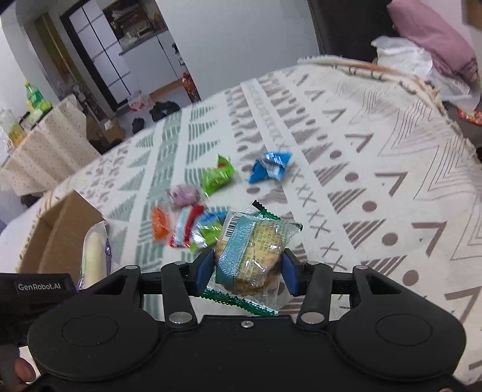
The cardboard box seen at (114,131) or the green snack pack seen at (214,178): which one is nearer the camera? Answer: Pretty sure it's the green snack pack.
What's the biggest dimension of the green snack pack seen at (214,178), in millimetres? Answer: Roughly 56 millimetres.
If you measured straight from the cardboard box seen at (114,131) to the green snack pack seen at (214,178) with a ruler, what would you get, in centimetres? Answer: 197.4 centimetres
